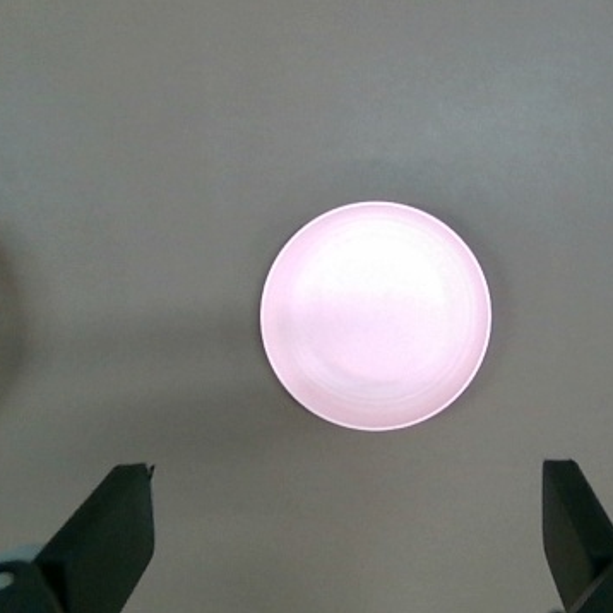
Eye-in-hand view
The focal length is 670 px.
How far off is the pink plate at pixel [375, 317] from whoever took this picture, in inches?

The pink plate at pixel [375, 317] sits about 22.8 in away.

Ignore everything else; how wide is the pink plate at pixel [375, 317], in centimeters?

Roughly 19.6 cm.

